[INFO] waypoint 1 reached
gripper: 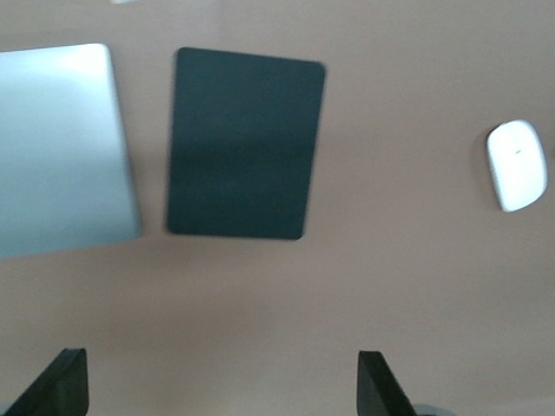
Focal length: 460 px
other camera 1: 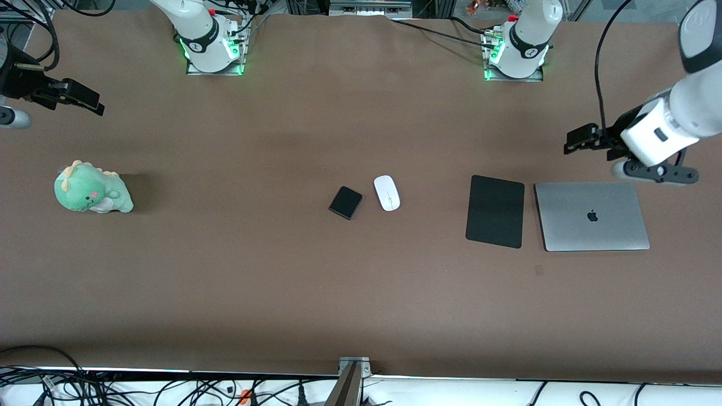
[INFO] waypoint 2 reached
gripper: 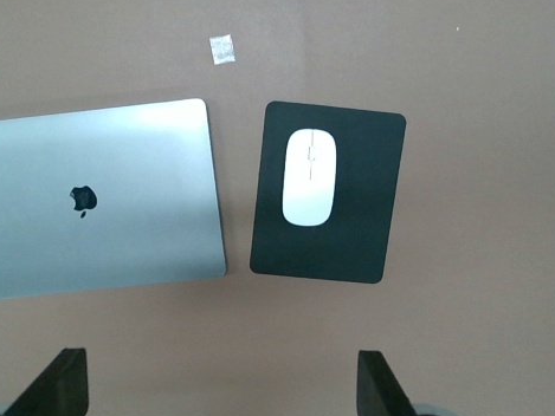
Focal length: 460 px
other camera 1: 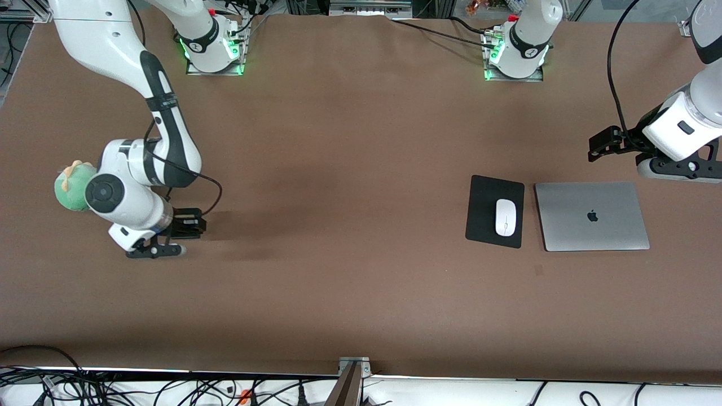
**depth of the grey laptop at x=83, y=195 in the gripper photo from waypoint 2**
About 20.3 inches from the camera.

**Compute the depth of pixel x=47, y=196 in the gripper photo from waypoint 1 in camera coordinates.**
Depth: 18.5 inches.

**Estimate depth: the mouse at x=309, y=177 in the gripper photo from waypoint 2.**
The camera is 21.2 inches from the mouse at x=309, y=177 in the gripper photo from waypoint 2.

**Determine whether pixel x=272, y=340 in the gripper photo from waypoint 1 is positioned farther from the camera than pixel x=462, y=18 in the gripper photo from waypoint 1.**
yes

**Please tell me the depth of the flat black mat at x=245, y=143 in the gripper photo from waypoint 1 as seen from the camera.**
Close to 19.9 inches.

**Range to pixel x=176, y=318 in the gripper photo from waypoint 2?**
22.3 inches from the camera.

